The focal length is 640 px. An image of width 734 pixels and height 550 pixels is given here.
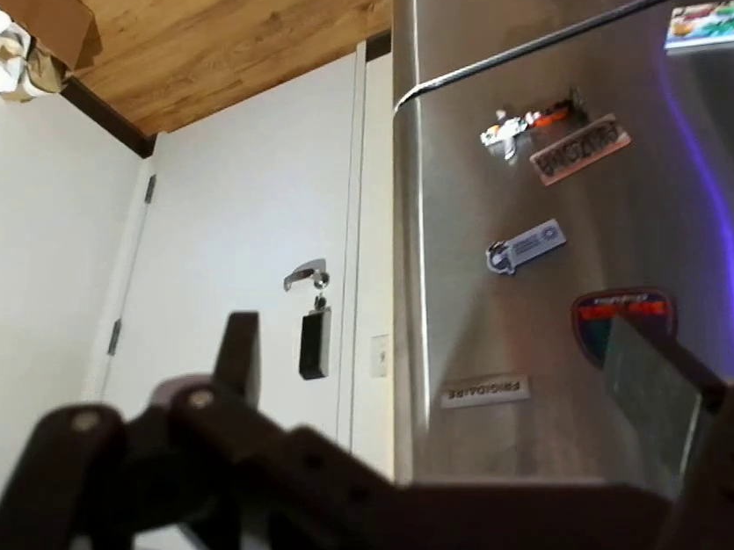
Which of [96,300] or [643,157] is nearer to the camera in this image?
[643,157]

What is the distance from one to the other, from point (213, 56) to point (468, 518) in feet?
8.096

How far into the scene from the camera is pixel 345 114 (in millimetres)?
2190

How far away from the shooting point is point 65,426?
10.1cm

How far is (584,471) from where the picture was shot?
0.511 meters

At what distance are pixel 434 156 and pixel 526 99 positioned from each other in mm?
113

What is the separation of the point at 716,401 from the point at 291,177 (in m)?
2.104

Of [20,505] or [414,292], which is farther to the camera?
[414,292]

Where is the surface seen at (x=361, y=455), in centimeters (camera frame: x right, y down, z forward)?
(-1.5, 42.7, 153.9)

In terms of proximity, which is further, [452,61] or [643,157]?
[452,61]

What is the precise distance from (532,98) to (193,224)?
185.2cm

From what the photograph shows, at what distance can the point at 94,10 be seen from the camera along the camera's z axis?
7.007ft

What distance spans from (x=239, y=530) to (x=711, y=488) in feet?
0.220

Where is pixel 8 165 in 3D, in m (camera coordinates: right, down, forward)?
(-1.275, -0.390, 2.189)

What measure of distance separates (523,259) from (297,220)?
4.888 feet

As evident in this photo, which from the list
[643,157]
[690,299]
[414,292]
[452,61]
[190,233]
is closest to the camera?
[690,299]

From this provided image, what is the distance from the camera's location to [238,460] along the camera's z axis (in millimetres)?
92

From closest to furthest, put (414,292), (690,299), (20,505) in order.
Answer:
1. (20,505)
2. (690,299)
3. (414,292)

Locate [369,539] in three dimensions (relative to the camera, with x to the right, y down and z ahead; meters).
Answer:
(0.000, 0.031, 0.076)

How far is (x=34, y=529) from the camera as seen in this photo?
0.267 ft

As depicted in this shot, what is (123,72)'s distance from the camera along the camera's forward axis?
7.958 feet

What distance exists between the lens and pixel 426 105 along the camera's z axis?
77.7 cm

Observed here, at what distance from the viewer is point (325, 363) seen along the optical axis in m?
1.723
